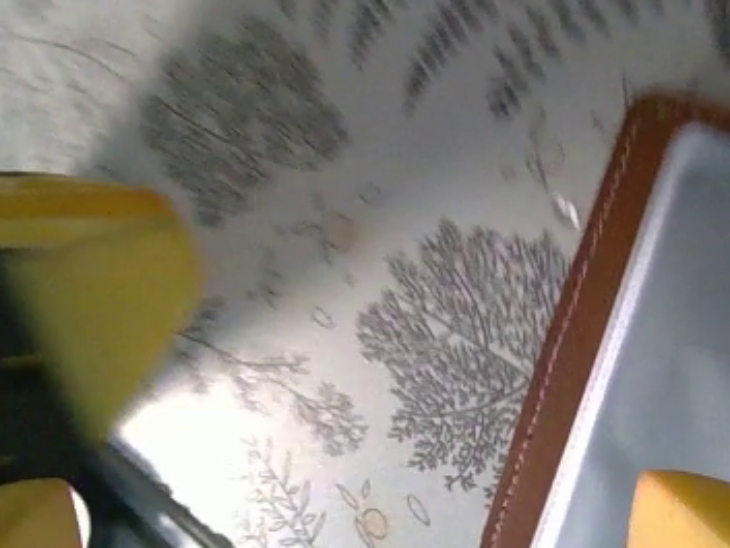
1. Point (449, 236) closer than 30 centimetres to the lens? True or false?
true
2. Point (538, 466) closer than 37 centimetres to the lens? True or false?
true
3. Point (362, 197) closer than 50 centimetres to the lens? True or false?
true
